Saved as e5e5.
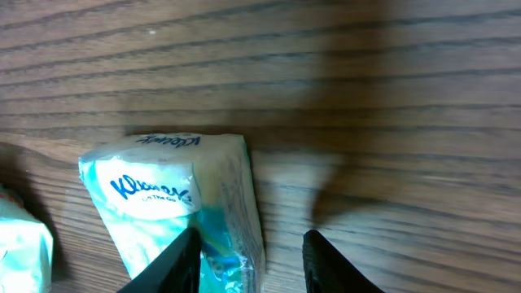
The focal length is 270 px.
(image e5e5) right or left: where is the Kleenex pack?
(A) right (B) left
B
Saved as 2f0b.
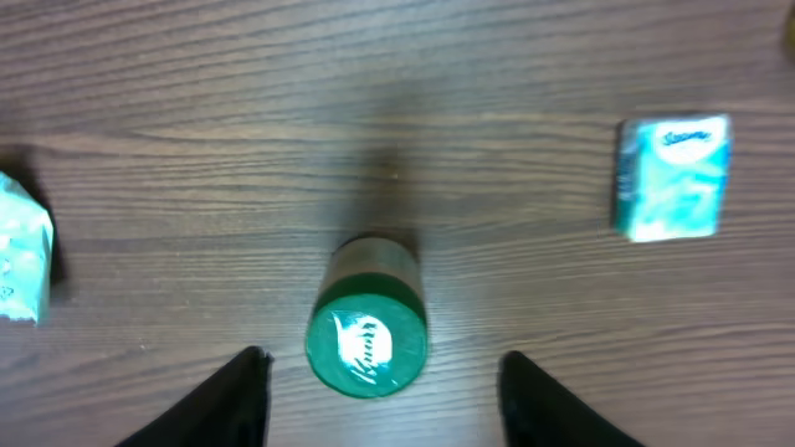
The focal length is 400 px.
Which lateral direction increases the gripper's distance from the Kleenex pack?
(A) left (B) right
A
